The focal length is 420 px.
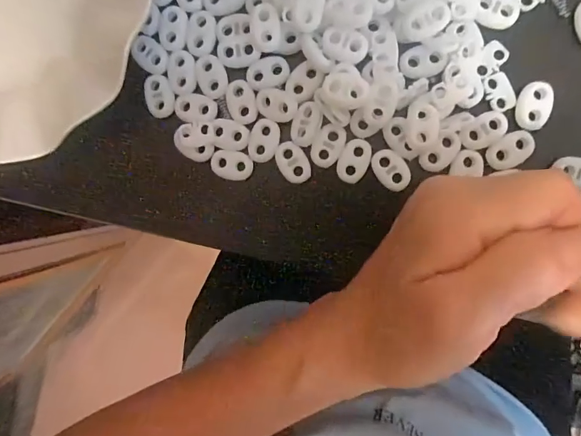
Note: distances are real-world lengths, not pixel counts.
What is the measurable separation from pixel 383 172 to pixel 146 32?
0.143 meters

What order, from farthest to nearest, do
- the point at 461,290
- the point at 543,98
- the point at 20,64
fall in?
the point at 20,64, the point at 543,98, the point at 461,290

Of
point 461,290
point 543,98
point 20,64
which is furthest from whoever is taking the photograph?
point 20,64

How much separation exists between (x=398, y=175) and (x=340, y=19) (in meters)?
0.080

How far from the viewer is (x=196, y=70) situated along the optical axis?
21.7cm

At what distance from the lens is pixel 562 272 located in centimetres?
13.0

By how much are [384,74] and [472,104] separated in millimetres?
45

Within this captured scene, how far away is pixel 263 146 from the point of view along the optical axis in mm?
216

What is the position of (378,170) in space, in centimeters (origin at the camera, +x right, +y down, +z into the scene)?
(4.4, -2.4, 20.9)

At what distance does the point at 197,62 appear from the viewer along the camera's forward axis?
0.712 ft

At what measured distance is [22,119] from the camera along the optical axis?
218 millimetres

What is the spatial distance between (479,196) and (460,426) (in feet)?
0.693

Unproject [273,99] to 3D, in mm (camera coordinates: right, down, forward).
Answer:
(-9, -61, 212)

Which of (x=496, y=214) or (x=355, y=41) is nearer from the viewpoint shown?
(x=496, y=214)

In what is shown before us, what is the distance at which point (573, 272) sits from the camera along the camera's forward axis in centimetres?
13.2

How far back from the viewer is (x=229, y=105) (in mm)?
215

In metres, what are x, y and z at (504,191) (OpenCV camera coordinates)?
(0.070, -0.009, 0.136)

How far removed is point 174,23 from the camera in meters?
0.217

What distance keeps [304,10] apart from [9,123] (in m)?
0.163

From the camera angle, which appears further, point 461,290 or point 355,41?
point 355,41

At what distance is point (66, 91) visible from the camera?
0.695 ft

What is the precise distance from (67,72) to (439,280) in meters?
0.205

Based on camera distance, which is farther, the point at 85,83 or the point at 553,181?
the point at 85,83
